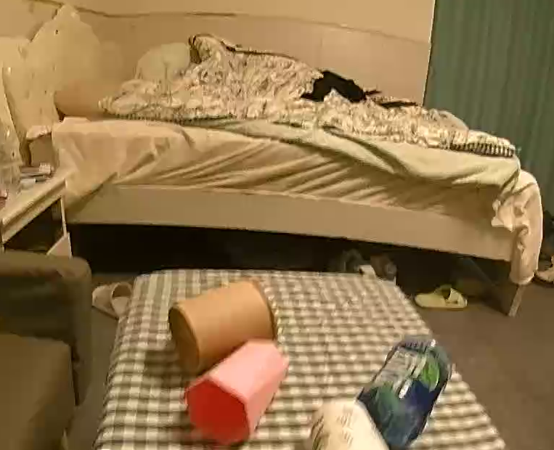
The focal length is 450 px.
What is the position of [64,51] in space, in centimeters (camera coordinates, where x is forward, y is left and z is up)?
(181.4, 94.2, 87.1)

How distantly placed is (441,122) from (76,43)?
5.984 feet

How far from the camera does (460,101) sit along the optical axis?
2.980 m

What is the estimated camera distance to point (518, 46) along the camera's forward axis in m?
2.822

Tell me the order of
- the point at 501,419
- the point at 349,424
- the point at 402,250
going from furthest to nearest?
the point at 402,250
the point at 501,419
the point at 349,424

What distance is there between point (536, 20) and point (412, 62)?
1150mm

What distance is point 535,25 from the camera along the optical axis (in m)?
2.754

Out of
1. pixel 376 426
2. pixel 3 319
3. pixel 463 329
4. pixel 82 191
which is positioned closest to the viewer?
pixel 376 426

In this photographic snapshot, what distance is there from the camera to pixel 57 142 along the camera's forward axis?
1.454 metres

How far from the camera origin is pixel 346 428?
1.020ft

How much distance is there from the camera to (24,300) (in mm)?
782

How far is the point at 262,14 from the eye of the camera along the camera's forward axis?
8.884 feet

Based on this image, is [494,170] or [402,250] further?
[402,250]

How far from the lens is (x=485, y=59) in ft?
9.424

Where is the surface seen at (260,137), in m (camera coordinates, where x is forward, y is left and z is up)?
(1.524, 0.054, 0.304)

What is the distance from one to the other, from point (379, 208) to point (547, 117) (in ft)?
7.914

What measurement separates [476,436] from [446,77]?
9.905ft

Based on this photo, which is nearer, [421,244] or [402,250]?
[421,244]

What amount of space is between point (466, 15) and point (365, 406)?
3217mm

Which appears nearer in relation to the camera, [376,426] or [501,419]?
[376,426]

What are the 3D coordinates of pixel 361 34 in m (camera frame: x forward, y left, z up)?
(2.767, -0.557, 1.300)

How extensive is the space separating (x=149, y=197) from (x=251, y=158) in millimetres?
372

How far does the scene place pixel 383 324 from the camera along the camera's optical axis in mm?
571
